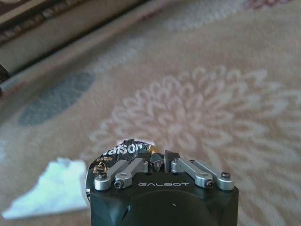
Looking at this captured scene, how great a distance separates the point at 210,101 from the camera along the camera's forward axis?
0.386 m

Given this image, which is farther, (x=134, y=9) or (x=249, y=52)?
(x=134, y=9)

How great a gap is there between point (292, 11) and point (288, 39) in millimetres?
168

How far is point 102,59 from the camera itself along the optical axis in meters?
0.929

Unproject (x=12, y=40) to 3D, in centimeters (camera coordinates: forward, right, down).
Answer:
(149.3, -111.3, -60.4)

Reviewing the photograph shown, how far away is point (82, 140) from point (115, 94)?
0.184 m

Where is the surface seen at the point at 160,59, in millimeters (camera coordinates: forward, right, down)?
(649, 44, -194)

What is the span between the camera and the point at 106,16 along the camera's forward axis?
1681 mm

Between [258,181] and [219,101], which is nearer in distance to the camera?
[258,181]

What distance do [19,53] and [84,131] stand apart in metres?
1.516

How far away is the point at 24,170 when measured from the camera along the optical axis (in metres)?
0.473

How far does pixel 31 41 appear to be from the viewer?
154.9cm

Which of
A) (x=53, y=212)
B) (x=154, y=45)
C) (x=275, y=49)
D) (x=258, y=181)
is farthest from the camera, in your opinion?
(x=154, y=45)

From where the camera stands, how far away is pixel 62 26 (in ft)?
5.197

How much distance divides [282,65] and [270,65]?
2.1 cm

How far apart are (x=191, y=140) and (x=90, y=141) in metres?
0.247

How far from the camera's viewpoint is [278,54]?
0.411 metres

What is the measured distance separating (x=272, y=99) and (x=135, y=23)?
3.770ft

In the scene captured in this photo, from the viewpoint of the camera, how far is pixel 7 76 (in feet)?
5.320

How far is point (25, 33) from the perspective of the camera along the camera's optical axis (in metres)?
1.506

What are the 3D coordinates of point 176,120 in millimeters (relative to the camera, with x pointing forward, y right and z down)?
(384, 58, 13)

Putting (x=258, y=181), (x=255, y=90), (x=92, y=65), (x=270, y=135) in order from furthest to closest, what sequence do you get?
(x=92, y=65) > (x=255, y=90) > (x=270, y=135) > (x=258, y=181)

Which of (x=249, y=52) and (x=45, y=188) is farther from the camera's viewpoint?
(x=249, y=52)
